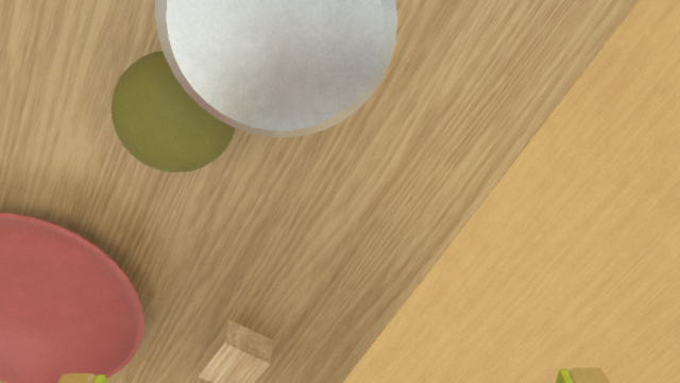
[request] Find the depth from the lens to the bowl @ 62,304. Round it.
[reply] Looks like 35 centimetres.
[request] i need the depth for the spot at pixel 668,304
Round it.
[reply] It's about 162 centimetres away.
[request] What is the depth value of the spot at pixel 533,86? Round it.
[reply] That's 28 centimetres.
